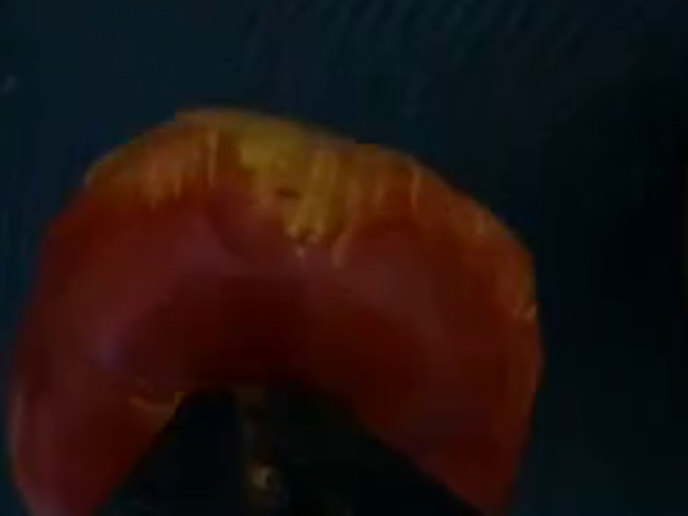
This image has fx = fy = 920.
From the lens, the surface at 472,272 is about 11.0 cm away.
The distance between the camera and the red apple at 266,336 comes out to 10.0 cm.
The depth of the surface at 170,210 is 10.1 cm.
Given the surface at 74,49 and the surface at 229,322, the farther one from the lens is the surface at 74,49.
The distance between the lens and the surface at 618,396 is 18.5 cm.
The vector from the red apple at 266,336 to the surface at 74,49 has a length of 11.3 cm.
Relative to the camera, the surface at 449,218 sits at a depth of 11.1 cm.
